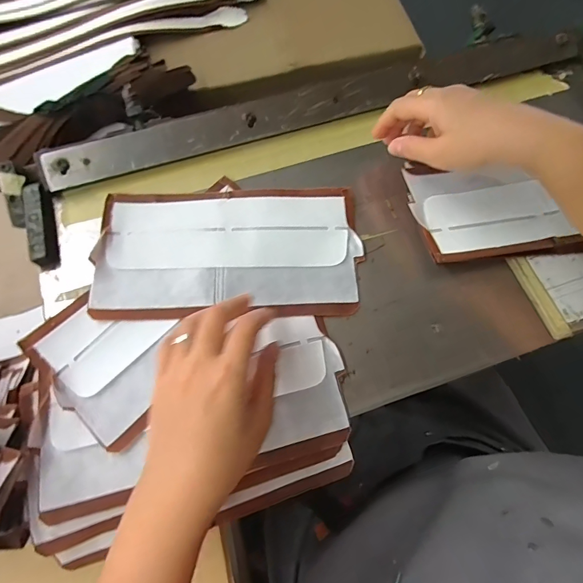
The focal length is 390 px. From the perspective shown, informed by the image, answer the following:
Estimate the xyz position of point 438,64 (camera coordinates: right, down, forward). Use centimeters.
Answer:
(15.6, -24.2, 41.4)

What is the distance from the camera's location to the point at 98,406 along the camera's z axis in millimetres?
298

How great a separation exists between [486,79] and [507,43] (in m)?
0.05

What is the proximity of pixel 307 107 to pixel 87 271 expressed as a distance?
0.27m

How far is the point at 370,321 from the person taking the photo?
0.33 m

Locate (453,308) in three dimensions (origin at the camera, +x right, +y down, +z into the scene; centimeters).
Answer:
(14.0, 1.5, 33.7)

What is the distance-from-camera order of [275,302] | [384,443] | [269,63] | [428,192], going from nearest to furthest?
1. [275,302]
2. [428,192]
3. [384,443]
4. [269,63]

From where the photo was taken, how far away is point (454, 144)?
29.2 cm

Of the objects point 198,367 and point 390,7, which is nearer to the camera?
point 198,367

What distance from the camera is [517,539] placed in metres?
0.19

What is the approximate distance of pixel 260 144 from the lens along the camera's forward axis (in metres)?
0.39

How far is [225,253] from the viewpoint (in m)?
0.35

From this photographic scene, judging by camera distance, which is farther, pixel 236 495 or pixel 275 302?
pixel 275 302

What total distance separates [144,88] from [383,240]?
43.4 centimetres

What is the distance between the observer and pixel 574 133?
26.0 centimetres

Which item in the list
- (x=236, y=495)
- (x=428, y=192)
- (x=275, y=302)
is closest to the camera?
(x=236, y=495)

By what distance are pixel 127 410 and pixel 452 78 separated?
0.45 meters

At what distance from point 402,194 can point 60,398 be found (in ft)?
1.11

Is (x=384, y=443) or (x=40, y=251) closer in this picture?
(x=40, y=251)

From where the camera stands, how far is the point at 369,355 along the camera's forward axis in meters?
0.33

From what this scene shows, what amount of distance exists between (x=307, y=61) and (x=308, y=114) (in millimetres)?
300

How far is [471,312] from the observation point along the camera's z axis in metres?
0.34

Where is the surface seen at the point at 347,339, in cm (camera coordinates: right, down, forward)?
(4.8, 4.1, 32.8)
